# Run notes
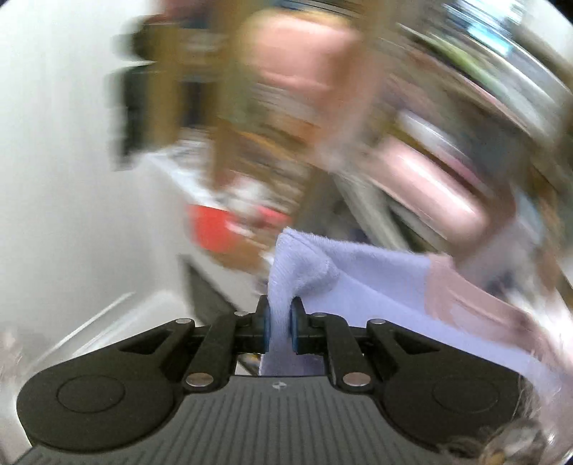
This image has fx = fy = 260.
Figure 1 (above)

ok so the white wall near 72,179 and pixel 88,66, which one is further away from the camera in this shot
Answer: the white wall near 72,179
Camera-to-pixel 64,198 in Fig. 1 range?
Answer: approximately 102.2 cm
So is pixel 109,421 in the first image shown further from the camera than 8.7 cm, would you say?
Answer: no
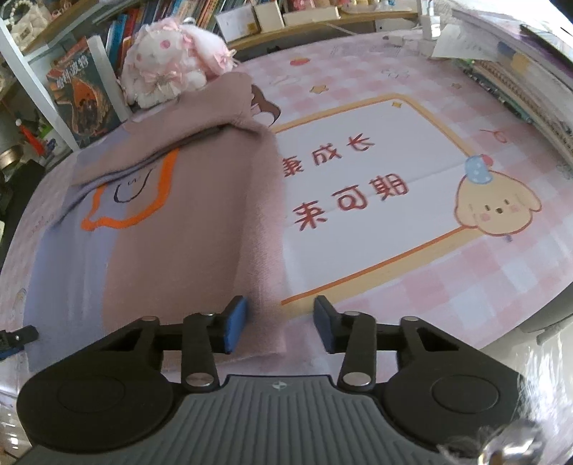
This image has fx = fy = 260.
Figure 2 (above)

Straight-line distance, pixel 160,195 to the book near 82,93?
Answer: approximately 42.3 cm
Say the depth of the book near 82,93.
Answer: approximately 40.0 cm
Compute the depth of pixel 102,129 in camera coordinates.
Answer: approximately 46.4 cm
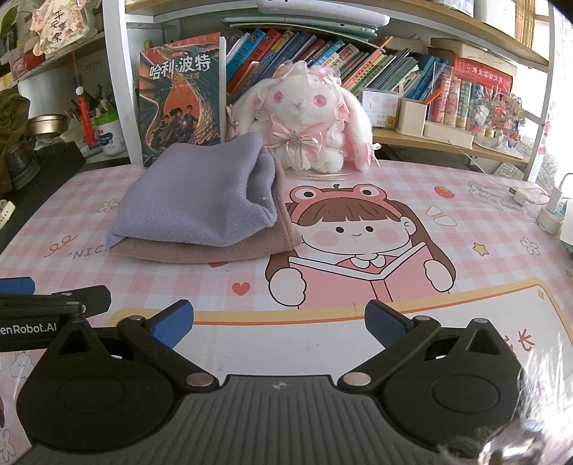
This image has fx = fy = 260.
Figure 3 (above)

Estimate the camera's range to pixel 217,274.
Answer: approximately 25.5 cm
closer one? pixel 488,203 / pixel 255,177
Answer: pixel 255,177
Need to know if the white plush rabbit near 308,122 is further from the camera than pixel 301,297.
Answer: yes
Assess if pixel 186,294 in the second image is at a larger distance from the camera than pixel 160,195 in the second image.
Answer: no
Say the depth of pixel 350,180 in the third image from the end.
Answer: approximately 41.1 cm
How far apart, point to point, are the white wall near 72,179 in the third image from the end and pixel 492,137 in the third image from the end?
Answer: approximately 150.0 cm
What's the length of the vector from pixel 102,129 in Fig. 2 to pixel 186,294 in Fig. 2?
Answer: approximately 51.0 cm
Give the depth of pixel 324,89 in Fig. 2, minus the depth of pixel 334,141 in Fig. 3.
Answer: -5.9 cm
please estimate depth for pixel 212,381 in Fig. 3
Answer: approximately 5.6 cm
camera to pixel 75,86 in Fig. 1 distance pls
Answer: approximately 75.7 cm
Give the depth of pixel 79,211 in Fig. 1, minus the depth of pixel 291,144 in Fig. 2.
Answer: 86.0 cm
